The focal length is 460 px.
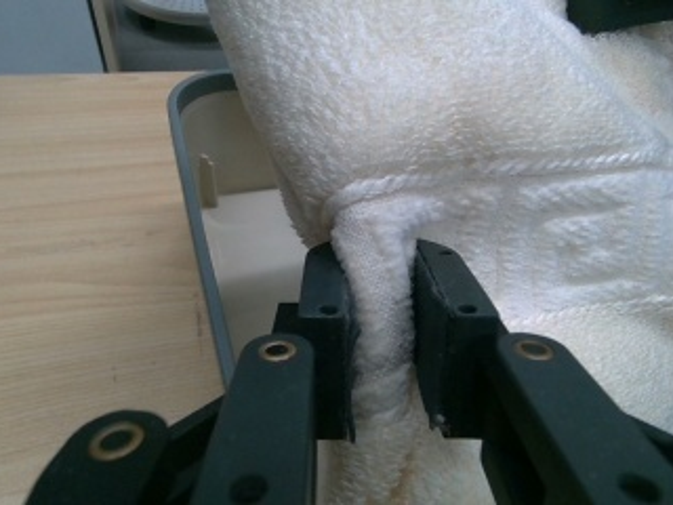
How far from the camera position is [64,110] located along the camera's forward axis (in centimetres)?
36.5

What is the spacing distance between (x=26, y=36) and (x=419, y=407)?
1.414 m

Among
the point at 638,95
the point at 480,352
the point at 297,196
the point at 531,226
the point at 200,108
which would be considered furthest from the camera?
the point at 200,108

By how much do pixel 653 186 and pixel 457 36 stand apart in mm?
74

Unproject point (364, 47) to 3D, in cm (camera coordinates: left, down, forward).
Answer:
(-0.6, -4.5, 10.1)

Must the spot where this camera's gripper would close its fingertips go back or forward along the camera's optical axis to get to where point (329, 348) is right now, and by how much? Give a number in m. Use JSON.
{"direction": "back", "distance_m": 0.036}

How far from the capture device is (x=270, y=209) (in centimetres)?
31.8

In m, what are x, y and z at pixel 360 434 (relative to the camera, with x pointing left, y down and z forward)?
(-0.005, 0.036, 0.089)

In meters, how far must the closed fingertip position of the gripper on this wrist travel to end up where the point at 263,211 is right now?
0.213

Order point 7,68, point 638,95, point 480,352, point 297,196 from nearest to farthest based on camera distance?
point 480,352
point 297,196
point 638,95
point 7,68

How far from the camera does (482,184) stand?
11.3 cm

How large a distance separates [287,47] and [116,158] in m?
0.288

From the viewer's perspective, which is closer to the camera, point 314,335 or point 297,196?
point 314,335

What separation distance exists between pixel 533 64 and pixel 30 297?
0.265 meters

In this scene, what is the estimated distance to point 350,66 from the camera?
9.8 cm

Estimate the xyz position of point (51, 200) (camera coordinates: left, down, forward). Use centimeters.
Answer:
(18.8, -3.4, 29.8)

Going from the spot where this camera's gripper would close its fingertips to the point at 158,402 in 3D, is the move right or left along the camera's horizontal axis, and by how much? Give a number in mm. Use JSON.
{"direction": "left", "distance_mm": 95}

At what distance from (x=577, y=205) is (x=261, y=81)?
8.9 centimetres

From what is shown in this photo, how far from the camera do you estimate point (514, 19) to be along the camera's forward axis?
131mm

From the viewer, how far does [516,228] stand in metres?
0.119

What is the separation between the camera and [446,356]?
0.253ft

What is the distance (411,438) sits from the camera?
0.297 ft

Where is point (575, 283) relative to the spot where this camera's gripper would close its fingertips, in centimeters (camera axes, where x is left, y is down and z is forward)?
(-5.8, 0.1, 1.4)

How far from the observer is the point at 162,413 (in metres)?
0.217

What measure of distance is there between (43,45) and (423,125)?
1.393 metres

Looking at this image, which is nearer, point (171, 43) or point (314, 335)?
point (314, 335)

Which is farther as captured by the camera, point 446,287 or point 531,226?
point 531,226
